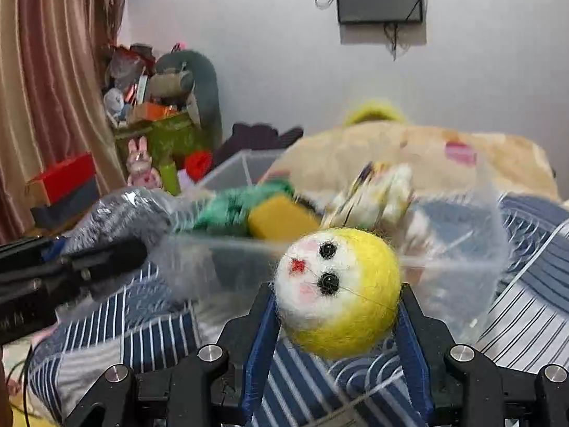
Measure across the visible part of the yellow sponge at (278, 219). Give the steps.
Real span ≈ 4.0 cm
Endpoints: (250, 233), (304, 208)
Apparent span = sqrt((304 - 250)^2 + (233 - 208)^2) = 60 px
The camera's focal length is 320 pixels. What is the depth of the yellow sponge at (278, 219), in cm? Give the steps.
Distance from the camera = focal length * real span / apparent span = 320 * 4.0 / 60 = 21.3 cm
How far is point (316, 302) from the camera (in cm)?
9.9
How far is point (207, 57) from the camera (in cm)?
162.5
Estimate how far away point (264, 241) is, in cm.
20.6
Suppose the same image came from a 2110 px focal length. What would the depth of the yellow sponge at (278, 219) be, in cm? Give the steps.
Distance from the camera = focal length * real span / apparent span = 2110 * 4.0 / 60 = 140.7 cm
